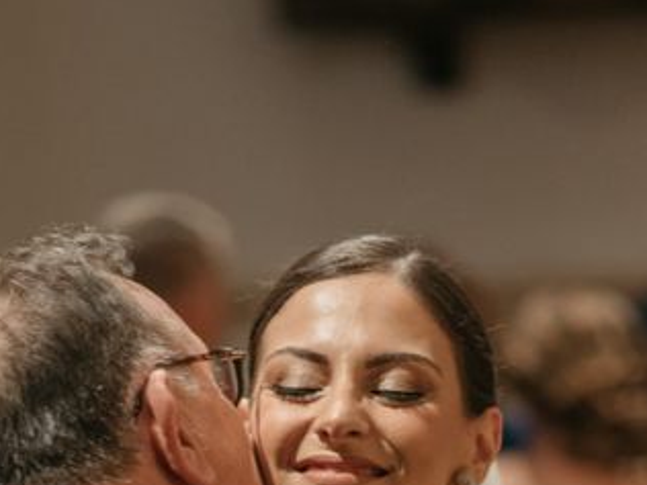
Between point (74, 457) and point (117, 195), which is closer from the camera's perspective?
point (74, 457)

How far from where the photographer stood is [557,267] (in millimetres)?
7883

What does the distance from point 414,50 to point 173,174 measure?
0.85 m

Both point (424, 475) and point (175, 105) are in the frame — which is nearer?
point (424, 475)

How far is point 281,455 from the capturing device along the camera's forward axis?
279 centimetres

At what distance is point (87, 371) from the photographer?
96.6 inches

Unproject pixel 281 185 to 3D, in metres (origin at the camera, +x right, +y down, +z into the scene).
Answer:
(-0.13, -0.18, 7.92)

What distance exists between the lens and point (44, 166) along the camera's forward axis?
791 centimetres

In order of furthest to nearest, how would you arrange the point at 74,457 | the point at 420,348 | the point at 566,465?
the point at 566,465 → the point at 420,348 → the point at 74,457

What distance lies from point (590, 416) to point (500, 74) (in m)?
3.12

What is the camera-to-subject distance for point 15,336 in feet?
8.13

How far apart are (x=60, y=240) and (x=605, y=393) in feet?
8.07

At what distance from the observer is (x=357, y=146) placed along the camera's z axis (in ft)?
26.1

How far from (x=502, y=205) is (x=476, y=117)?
11.4 inches

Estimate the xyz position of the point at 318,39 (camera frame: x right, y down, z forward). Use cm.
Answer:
(-2, -64, 797)

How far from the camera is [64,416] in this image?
2.44m

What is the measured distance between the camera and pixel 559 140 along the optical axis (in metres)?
7.91

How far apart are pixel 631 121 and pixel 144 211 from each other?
9.43 ft

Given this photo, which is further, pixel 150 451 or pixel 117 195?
pixel 117 195

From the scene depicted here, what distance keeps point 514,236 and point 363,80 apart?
0.68 metres

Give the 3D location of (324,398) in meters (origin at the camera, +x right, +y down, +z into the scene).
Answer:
(0.00, 0.17, 2.83)

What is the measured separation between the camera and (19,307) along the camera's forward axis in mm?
2490

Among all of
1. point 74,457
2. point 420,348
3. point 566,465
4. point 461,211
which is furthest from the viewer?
point 461,211
